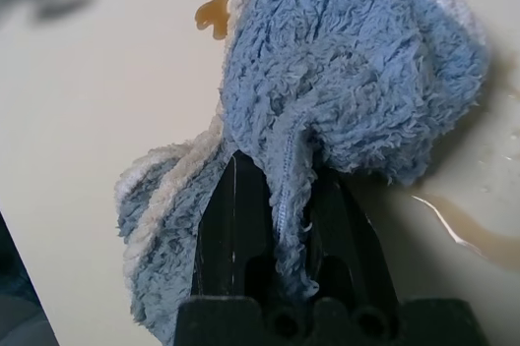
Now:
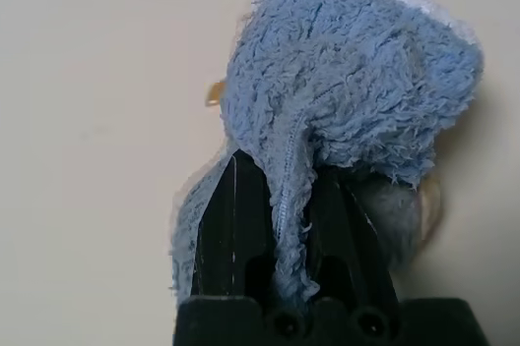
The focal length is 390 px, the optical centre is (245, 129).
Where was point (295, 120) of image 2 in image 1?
moved
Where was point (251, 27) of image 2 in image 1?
moved
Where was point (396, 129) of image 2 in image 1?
moved
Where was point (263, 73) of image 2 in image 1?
moved
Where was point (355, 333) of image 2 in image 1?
on the gripper
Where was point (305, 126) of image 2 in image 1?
moved
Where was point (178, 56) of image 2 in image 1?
out of view
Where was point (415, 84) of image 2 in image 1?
moved
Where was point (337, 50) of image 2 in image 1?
moved
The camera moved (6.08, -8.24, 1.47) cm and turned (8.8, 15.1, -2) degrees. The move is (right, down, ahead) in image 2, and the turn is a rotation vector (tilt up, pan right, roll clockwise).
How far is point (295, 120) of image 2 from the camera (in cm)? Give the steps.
Same point in image 1: it moved, so can't triangulate
Depth: about 10.1 cm
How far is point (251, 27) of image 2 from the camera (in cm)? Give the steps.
Same point in image 1: it moved, so can't triangulate
Depth: about 11.8 cm
